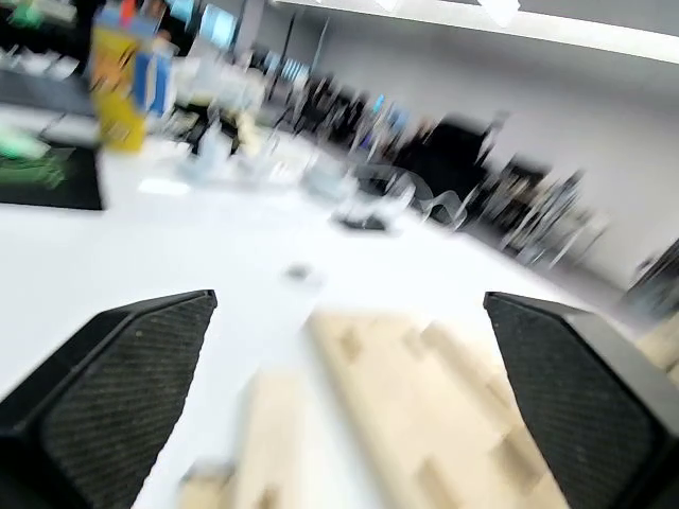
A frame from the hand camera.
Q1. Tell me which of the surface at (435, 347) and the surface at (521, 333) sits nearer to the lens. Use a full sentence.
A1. Depth-wise, of the surface at (435, 347) and the surface at (521, 333), the nearer is the surface at (521, 333).

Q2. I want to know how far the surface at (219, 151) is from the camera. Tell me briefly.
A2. The surface at (219, 151) is at a depth of 555 mm.

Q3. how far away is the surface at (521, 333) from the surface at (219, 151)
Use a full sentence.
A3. The Euclidean distance from the surface at (219, 151) to the surface at (521, 333) measures 593 mm.

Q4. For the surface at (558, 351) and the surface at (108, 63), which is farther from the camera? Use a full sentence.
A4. Seen from the camera, of the surface at (558, 351) and the surface at (108, 63) the further one is the surface at (108, 63).

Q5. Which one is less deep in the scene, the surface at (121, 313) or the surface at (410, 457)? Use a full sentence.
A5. In this photo, of the surface at (121, 313) and the surface at (410, 457), the one closer to the camera is the surface at (121, 313).

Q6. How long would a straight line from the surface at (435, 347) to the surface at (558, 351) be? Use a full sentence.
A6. The surface at (435, 347) and the surface at (558, 351) are 301 mm apart.

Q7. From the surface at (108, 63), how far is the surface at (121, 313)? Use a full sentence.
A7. The surface at (108, 63) and the surface at (121, 313) sit about 625 mm from each other.

